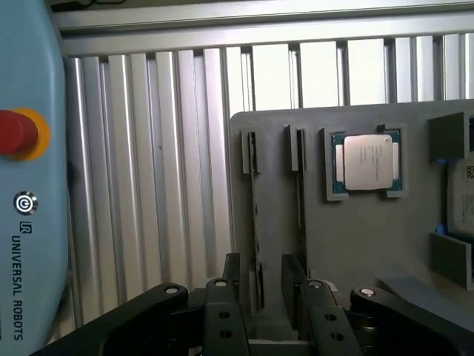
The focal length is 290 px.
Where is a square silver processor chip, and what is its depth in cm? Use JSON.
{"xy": [367, 152], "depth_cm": 22.3}
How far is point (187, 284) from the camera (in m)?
0.252
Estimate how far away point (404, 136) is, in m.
0.224
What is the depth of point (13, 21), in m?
0.201
